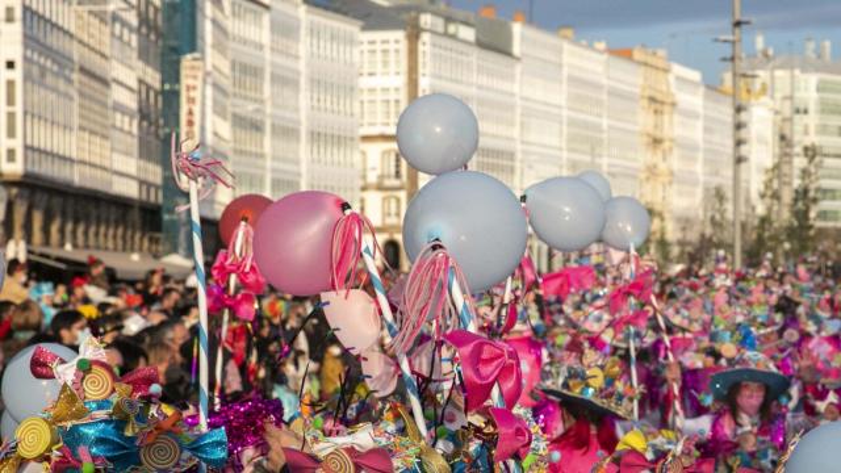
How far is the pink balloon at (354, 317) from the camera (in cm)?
995.3
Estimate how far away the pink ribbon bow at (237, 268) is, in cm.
1416.4
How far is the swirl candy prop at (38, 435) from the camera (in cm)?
722.3
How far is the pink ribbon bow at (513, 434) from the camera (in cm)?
780.1
